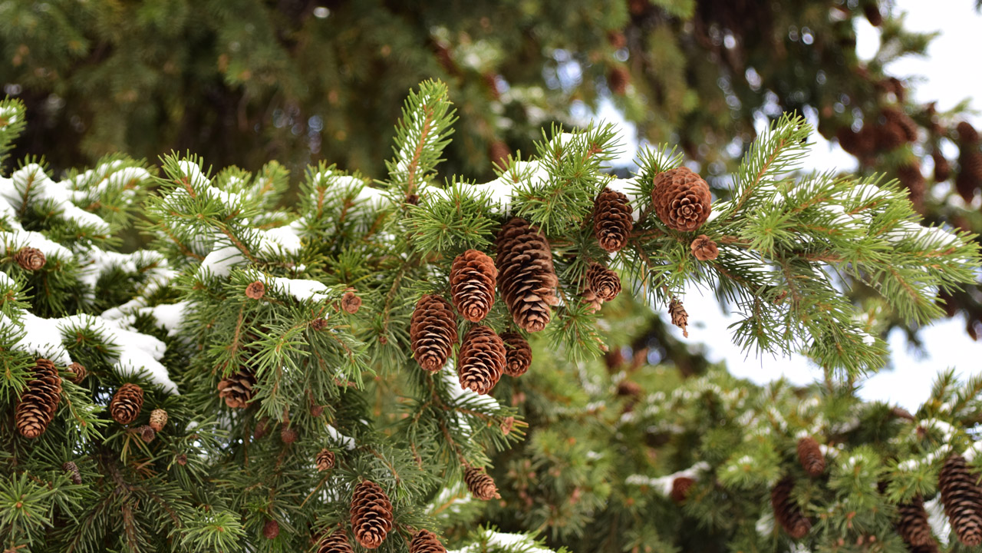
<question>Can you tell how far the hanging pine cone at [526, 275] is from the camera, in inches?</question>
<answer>About 21.3 in.</answer>
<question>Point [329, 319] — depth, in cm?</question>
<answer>Approximately 55.2 cm.</answer>
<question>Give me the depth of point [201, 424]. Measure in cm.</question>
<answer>Point [201, 424] sits about 58.5 cm away.</answer>
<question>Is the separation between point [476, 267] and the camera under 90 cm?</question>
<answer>Yes.</answer>
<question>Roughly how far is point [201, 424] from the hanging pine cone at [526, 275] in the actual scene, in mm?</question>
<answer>Roughly 267 mm.</answer>
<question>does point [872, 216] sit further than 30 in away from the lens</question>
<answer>No.</answer>
